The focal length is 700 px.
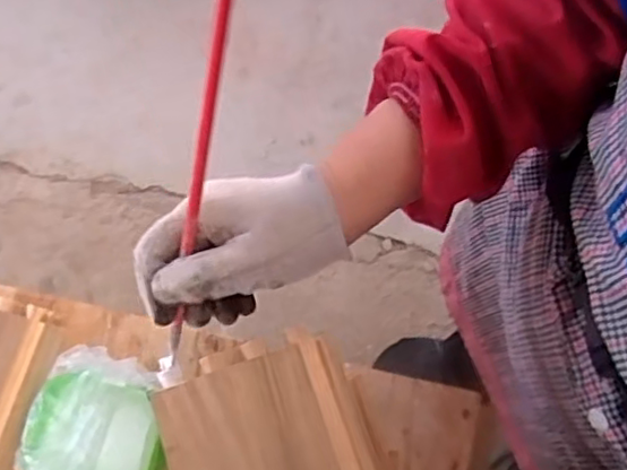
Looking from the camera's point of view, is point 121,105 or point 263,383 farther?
point 121,105

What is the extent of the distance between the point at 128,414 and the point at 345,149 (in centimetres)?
27.2

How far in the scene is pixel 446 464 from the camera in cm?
56.3

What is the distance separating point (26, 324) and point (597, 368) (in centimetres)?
42.6

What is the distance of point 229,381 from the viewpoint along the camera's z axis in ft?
1.402

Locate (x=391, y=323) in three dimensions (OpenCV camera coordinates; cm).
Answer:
(14.6, 16.7, 131.4)

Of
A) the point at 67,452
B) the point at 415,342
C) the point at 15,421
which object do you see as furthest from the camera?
the point at 415,342

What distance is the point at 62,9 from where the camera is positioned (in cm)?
154.5

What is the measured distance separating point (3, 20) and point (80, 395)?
1.303m

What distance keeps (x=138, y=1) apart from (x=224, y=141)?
0.400 metres

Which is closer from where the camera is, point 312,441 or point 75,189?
point 312,441

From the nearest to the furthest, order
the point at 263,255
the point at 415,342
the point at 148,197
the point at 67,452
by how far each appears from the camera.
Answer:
the point at 263,255, the point at 67,452, the point at 415,342, the point at 148,197

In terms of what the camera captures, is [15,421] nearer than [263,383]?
No

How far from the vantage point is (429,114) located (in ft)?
1.225

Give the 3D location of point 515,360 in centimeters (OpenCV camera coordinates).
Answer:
(15.0, 9.4, 52.0)

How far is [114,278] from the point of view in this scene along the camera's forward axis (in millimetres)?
1406

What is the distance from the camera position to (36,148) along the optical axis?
4.766 ft

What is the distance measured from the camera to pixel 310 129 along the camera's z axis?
1.520m

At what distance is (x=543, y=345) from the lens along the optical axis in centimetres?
45.2

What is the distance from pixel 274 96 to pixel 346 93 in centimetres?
16.0

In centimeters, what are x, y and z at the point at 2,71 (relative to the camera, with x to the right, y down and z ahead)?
(-67.2, -35.4, 150.5)

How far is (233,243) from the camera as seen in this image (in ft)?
1.241

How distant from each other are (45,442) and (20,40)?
1262mm
